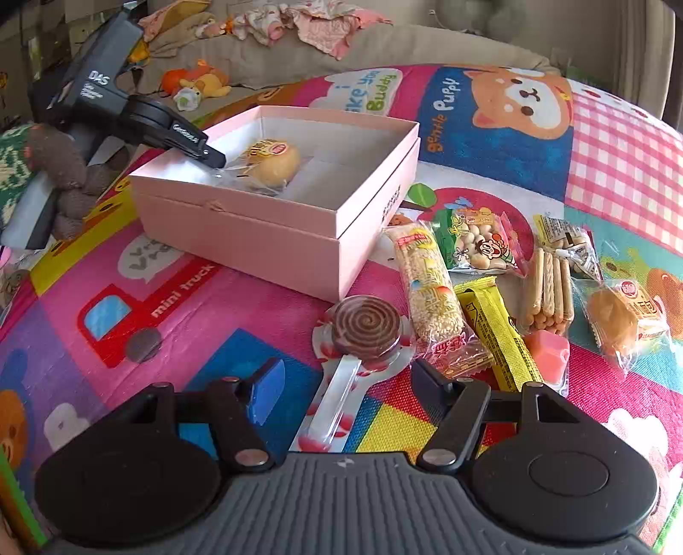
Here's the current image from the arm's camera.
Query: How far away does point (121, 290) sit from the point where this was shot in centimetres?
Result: around 20.8 centimeters
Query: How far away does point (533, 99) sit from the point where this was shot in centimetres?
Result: around 30.2 centimeters
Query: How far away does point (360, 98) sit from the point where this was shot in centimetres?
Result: around 38.6 centimeters
